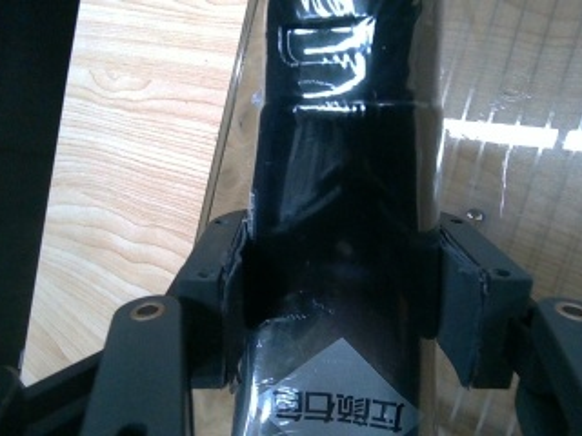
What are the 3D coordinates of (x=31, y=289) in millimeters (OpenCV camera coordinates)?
(-685, 190, 1057)

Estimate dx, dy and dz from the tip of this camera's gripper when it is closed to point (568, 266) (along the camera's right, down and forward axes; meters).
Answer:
(0.092, 0.012, 0.032)

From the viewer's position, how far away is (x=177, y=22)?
0.256 metres

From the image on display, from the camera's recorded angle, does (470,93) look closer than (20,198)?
Yes

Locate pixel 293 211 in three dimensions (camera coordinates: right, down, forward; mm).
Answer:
(1, -1, 78)

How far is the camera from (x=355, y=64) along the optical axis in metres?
0.073

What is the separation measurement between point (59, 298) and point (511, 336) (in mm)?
356

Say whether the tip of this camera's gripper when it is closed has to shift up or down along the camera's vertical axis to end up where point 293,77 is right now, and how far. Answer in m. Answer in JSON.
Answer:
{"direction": "up", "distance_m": 0.034}

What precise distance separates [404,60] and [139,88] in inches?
9.77

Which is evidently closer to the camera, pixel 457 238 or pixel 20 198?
pixel 457 238

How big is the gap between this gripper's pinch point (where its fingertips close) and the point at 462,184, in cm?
8.2

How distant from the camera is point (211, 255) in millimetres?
79

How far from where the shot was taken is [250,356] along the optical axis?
79 mm

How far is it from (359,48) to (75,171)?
308mm

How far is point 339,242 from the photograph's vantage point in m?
0.076

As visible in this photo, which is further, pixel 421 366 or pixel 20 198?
pixel 20 198

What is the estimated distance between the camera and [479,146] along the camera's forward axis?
0.524 feet

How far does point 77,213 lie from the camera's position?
318mm

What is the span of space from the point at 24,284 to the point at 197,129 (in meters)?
1.044

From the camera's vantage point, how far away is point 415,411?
0.072 m

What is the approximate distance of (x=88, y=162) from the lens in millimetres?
310

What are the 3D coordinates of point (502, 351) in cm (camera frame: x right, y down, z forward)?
(3.9, 2.4, 7.0)

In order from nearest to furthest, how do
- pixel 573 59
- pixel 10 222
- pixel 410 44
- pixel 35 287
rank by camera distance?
pixel 410 44 < pixel 573 59 < pixel 35 287 < pixel 10 222

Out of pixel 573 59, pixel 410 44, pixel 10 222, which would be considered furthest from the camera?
pixel 10 222

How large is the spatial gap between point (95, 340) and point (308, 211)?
291 millimetres

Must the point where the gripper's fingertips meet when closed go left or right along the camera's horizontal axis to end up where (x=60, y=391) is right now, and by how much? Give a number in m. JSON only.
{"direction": "left", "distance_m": 0.047}

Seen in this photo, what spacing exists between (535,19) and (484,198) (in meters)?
0.072
